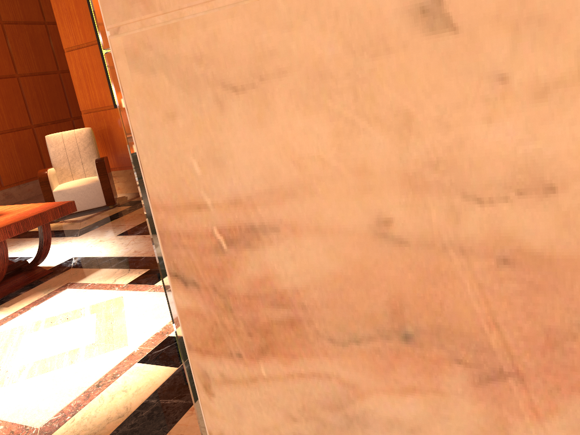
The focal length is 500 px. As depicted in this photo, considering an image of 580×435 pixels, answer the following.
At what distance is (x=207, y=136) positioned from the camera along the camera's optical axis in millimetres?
266

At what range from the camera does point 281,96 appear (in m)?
0.24

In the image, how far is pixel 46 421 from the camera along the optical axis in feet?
6.59

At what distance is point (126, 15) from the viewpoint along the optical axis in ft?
0.87

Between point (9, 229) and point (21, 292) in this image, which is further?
point (21, 292)

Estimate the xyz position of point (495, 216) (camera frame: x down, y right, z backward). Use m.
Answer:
(0.01, 0.09, -0.22)

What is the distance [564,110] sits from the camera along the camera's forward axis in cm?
19

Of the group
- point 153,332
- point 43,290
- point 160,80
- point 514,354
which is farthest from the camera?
point 43,290

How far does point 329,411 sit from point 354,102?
0.17m

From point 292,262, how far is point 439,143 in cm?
10

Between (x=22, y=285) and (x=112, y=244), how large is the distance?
842 mm

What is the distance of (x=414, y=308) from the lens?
24cm

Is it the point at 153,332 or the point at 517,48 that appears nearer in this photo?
the point at 517,48

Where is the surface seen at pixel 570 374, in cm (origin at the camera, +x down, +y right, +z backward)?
(8, 12, -22)

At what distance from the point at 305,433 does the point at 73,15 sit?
694 cm

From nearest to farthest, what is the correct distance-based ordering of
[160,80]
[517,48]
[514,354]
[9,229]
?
[517,48] → [514,354] → [160,80] → [9,229]

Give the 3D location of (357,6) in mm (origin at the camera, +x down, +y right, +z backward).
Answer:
(-81, 29, -214)

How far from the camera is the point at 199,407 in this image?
34cm

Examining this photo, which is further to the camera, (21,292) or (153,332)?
(21,292)

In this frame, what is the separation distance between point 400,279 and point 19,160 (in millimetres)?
8675

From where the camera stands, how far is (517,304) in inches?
8.8

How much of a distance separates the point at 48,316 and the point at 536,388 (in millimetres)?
3304

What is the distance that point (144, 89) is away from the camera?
0.90 ft
